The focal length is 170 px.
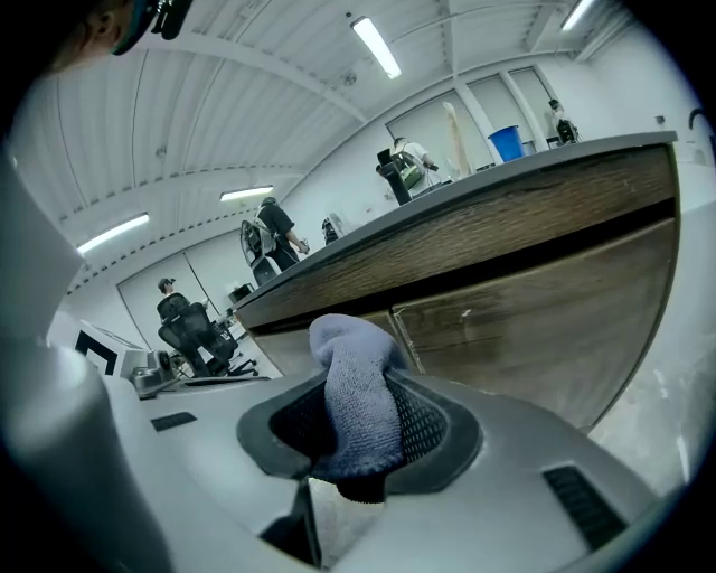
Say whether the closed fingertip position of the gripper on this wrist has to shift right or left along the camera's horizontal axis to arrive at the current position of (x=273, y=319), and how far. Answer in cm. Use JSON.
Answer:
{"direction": "left", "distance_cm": 15.2}

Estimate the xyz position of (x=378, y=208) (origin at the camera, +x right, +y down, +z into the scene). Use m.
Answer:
(0.411, -1.682, 3.486)

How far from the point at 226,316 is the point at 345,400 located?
15.383 ft

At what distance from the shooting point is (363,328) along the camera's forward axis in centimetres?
11.1

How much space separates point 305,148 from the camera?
2.863 metres

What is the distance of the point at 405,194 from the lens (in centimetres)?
46.4

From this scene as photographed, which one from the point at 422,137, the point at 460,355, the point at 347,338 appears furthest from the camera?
the point at 422,137

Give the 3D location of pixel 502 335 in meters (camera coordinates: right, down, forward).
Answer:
(0.149, 0.052, 0.142)

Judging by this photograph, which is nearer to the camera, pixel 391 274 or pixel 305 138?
pixel 391 274

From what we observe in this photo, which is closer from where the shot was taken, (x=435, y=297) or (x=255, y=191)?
(x=435, y=297)

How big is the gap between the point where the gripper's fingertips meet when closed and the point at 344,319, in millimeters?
33

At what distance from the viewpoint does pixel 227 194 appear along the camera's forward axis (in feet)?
7.469

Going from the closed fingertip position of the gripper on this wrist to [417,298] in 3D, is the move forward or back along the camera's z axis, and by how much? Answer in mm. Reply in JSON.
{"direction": "forward", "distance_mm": 61}

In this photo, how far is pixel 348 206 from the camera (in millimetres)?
3717

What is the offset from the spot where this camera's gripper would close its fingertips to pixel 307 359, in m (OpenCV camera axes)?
(-0.097, 0.093, 0.205)

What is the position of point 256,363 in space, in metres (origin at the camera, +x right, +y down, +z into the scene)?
(-1.348, 1.012, 1.905)

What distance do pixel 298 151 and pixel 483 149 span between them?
3.638 metres

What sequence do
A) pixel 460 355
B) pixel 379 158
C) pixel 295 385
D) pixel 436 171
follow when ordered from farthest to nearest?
pixel 436 171
pixel 379 158
pixel 460 355
pixel 295 385

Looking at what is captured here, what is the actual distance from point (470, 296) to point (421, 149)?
217.7cm

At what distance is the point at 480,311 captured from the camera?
143mm

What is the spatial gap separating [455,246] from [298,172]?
449.8 centimetres

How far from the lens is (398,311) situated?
18.1 centimetres

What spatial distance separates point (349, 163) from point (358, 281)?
4.078m

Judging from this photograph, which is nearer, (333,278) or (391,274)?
(391,274)

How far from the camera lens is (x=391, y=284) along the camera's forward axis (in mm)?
163

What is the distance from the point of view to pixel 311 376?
0.080 meters

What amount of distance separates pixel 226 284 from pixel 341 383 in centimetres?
480.4
